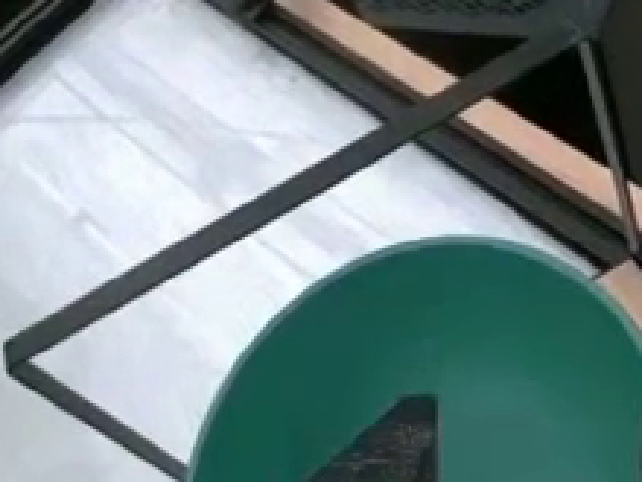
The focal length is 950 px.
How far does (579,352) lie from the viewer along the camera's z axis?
26.1cm

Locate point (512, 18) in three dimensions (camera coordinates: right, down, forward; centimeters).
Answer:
(18.8, -21.6, 91.5)

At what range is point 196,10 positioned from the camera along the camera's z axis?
0.652 meters

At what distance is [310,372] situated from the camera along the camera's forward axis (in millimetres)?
311

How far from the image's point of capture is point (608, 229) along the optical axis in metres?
0.420

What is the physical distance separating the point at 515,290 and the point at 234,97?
350 mm

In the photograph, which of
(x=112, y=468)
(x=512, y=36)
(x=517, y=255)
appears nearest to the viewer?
(x=517, y=255)

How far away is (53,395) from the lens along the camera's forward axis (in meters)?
0.325

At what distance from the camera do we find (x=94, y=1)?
69.9 cm

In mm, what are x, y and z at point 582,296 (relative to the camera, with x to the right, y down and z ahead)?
(73, 15, 257)

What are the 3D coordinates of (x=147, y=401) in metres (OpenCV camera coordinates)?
(-0.089, 0.085, 0.513)

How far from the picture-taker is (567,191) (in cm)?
43.8

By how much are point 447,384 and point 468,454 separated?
2.5 cm

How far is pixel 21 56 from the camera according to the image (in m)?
0.691

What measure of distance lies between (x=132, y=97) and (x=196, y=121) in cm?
5.9

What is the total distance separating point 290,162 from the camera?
551mm

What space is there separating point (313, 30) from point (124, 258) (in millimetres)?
173

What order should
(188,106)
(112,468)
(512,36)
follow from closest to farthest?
(112,468)
(188,106)
(512,36)

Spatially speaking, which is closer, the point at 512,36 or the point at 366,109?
the point at 366,109

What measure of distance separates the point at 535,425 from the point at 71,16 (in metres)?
0.530

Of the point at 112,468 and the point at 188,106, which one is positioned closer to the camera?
the point at 112,468

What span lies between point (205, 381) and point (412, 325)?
0.223 meters
